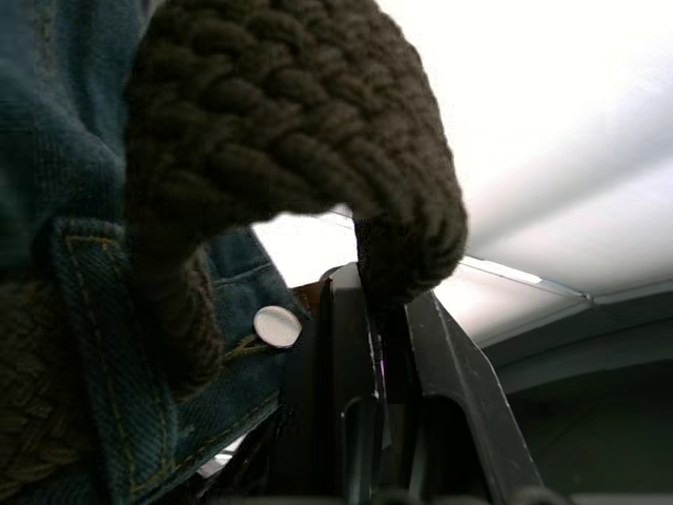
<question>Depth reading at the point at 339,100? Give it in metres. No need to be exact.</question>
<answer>0.06</answer>
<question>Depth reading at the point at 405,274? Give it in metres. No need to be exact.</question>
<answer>0.07</answer>
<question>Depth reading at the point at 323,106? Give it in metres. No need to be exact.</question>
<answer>0.06</answer>
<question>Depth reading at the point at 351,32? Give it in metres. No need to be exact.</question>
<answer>0.06</answer>
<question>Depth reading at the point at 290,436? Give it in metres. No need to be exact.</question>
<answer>0.06</answer>
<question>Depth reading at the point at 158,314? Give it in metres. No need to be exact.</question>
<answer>0.08</answer>
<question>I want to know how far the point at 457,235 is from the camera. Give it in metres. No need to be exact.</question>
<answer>0.06</answer>
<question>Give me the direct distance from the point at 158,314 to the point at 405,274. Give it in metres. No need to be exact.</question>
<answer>0.05</answer>
